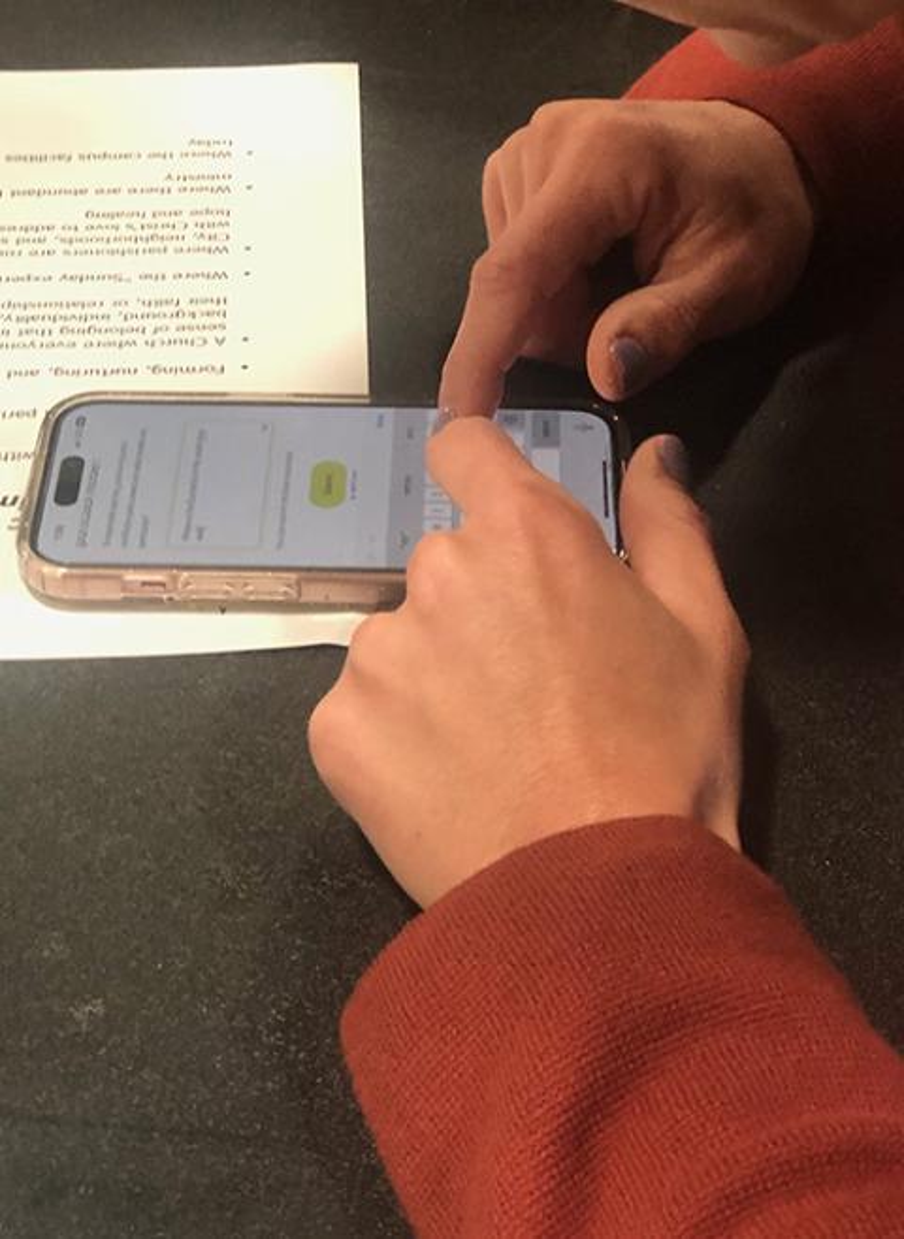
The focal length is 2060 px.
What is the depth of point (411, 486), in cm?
51.3
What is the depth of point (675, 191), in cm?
54.0
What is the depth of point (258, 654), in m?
0.495
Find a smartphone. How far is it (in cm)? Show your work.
Location: (262, 496)
Edge pixels: (19, 524), (624, 462)
Apparent span = sqrt((624 - 19)**2 + (524 - 462)**2) = 608 px
True span ~ 15.0 cm
Distance = focal length * true span / apparent span = 2060 * 15.0 / 608 = 50.8 cm
